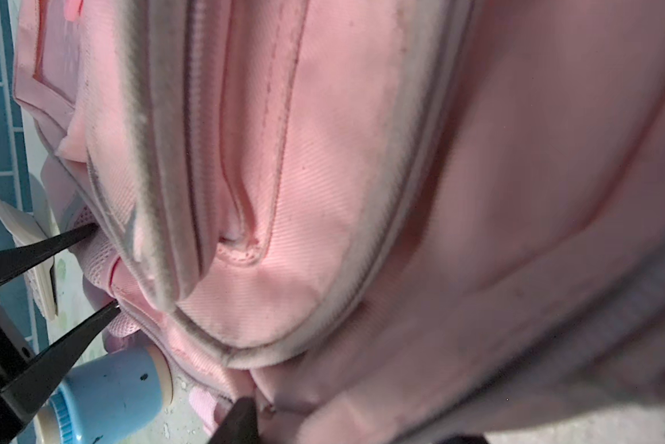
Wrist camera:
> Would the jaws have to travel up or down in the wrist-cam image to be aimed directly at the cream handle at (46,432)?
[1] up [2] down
2
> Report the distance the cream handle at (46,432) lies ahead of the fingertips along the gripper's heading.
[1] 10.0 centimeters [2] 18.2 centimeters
1
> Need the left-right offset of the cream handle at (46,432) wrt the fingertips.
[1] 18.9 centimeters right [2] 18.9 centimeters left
2
